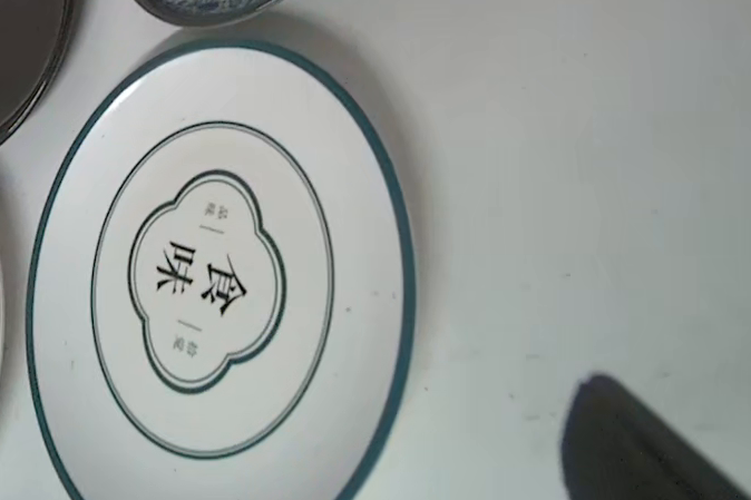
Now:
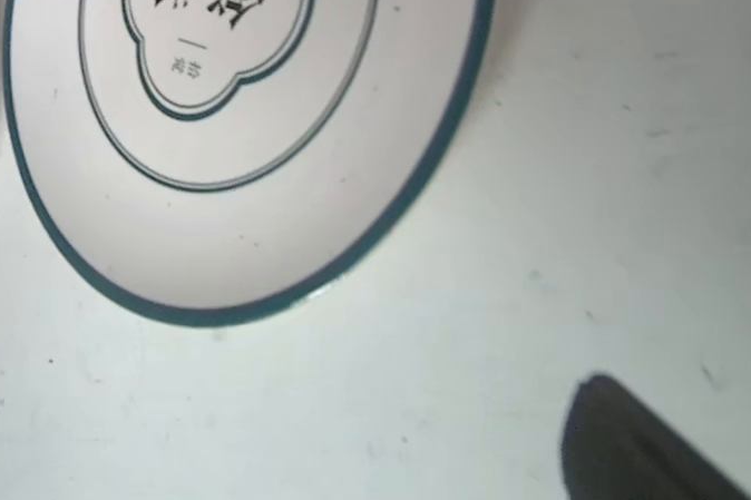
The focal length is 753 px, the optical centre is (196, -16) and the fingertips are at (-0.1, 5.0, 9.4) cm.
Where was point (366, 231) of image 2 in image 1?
[335, 498]
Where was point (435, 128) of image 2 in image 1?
[382, 411]
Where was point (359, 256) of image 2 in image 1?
out of view
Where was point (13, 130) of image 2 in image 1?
[36, 396]
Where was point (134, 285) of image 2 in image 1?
out of view
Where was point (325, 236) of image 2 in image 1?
out of view
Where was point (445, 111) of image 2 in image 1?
[388, 398]
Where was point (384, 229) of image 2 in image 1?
[349, 497]
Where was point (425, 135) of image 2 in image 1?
[374, 416]
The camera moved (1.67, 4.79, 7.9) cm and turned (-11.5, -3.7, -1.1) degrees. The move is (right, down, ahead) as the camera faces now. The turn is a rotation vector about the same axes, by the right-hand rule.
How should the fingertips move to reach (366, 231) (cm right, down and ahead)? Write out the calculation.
In image 1: (335, 498)
Lens distortion: small, but non-square pixels can throw off triangulation
Depth ≈ 17.5 cm
Right of the camera ≈ 3.9 cm
Down from the camera ≈ 5.4 cm
From the fingertips = (right, down, depth) − fingertips = (3.9, 5.4, 17.5) − (-0.1, 5.0, 9.4) = (4.0, 0.4, 8.1) cm
Would closing now pinch that exact spot? no
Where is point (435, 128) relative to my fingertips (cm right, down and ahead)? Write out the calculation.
In image 1: (382, 411)
Lens distortion: small, but non-square pixels can throw off triangulation
Depth ≈ 17.0 cm
Right of the camera ≈ 5.4 cm
Down from the camera ≈ 3.0 cm
From the fingertips = (right, down, depth) − fingertips = (5.4, 3.0, 17.0) − (-0.1, 5.0, 9.4) = (5.5, -2.0, 7.6) cm
Would closing now pinch that exact spot? no
